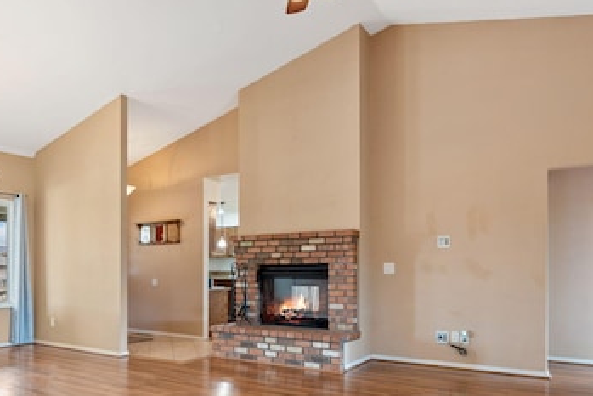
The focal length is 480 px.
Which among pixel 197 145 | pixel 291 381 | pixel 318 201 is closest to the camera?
pixel 291 381

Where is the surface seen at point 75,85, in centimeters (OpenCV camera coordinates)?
(-258, -128, 554)

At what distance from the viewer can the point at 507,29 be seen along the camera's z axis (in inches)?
214

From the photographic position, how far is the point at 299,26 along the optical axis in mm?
5441

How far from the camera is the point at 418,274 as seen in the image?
5496 millimetres

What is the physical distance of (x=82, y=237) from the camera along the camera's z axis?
20.4 feet

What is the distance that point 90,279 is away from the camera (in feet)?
19.7

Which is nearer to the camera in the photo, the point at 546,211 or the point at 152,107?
the point at 546,211

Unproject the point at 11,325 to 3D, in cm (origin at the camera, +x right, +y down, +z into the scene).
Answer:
(-411, 182, 633)

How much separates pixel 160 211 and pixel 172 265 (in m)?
0.96

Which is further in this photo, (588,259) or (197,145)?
(197,145)

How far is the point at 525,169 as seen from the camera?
5.20 m

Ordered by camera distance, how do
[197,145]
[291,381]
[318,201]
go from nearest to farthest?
[291,381], [318,201], [197,145]

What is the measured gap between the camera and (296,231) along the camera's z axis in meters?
5.71

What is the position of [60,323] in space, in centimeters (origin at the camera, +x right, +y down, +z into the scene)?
(-337, 178, 633)

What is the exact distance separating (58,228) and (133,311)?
2329 mm

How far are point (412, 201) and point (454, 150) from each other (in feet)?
2.27

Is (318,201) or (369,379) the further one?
(318,201)

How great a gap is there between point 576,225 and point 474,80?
79.5 inches

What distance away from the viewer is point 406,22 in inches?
229

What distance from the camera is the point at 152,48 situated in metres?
5.19

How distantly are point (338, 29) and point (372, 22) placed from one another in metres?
0.39

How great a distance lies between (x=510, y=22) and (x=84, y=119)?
16.9ft
